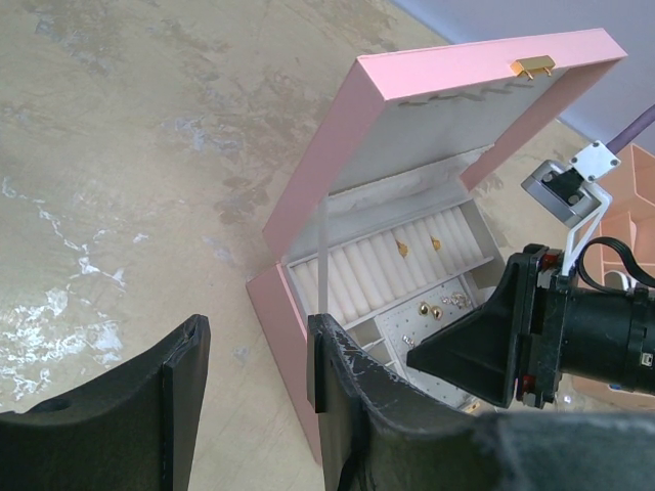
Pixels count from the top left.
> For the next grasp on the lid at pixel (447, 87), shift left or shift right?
Right.
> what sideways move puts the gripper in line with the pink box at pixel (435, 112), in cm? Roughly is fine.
Right 10cm.
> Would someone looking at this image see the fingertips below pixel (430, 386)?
No.
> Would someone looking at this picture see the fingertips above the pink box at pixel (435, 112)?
No.
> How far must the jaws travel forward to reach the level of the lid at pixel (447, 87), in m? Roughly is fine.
0.12m.
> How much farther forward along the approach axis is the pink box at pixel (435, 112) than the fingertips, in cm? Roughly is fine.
16cm.
